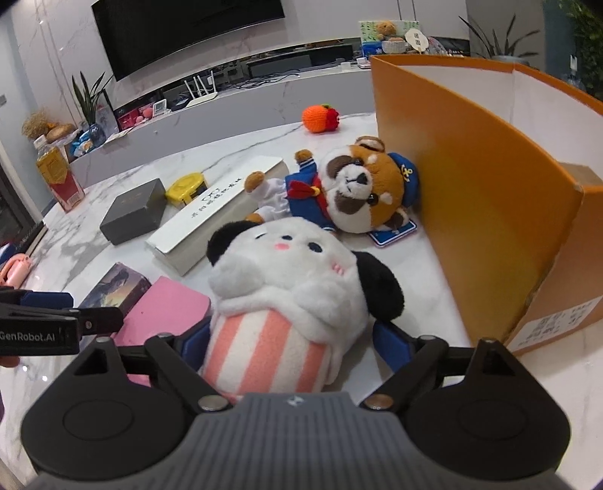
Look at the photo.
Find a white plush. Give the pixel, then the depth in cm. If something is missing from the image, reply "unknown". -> (286,294), 10 cm
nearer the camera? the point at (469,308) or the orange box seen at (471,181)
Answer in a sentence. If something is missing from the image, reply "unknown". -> The nearer to the camera, of the point at (469,308) and the orange box seen at (471,181), is the orange box seen at (471,181).
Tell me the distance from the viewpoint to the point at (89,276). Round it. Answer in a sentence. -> The z-distance from the camera to the point at (89,276) is 27 cm.
